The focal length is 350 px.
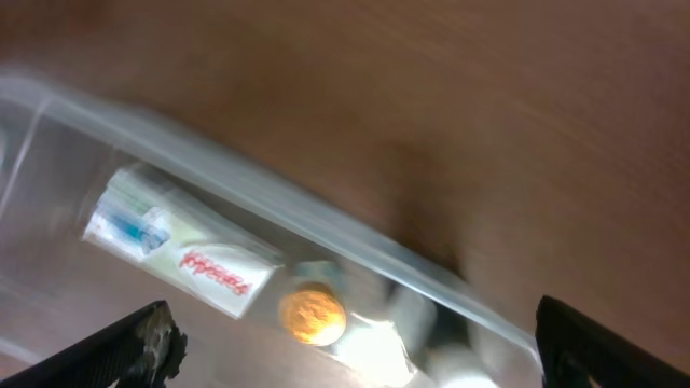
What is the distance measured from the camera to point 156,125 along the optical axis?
0.850 ft

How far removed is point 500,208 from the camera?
0.908 ft

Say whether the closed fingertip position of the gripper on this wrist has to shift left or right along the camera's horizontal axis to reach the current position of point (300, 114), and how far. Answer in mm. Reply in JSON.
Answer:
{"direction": "left", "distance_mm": 31}

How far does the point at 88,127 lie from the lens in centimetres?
25.8

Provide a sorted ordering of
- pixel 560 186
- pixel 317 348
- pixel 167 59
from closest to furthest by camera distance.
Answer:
pixel 167 59 < pixel 560 186 < pixel 317 348

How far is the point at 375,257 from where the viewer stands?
11.10 inches

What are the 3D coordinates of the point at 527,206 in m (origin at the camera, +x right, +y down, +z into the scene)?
(0.148, 0.011, 0.277)

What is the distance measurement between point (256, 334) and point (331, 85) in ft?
0.692

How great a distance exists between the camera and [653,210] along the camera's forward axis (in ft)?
0.921

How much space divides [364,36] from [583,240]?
0.784ft

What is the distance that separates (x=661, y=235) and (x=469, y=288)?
16.3 centimetres

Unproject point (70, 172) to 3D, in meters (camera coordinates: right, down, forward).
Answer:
(-0.206, -0.015, 0.263)

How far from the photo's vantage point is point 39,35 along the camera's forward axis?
0.808ft

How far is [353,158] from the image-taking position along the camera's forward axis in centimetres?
26.7

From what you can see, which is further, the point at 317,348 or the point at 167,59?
the point at 317,348

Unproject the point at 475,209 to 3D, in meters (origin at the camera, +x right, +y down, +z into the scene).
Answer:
(0.106, 0.013, 0.277)

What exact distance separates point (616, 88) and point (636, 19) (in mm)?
50

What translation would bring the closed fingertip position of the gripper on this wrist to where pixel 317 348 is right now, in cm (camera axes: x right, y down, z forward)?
(-2.0, 9.8, 20.1)

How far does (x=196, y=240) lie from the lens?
0.812 feet

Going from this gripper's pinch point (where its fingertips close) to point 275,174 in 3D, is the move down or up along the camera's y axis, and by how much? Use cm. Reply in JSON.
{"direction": "up", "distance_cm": 4.9}

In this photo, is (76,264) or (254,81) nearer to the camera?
(254,81)

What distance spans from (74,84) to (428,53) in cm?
25.9

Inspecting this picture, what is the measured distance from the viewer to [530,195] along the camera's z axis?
0.904 ft

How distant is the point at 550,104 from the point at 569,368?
0.242 m

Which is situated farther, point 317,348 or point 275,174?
point 317,348

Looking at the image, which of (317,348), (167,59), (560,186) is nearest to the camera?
(167,59)

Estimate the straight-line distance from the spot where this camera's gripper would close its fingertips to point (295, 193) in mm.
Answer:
183
